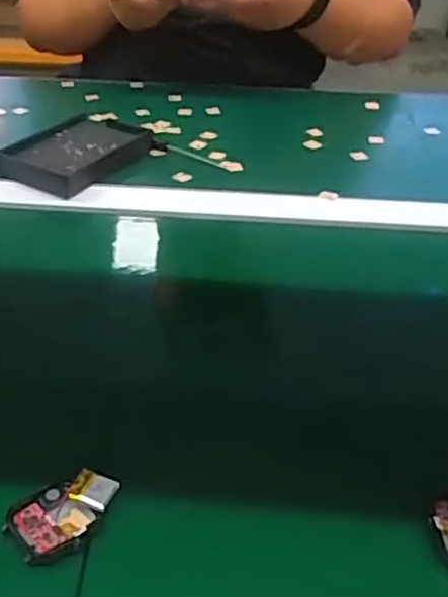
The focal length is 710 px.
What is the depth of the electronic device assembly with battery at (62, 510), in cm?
36.5
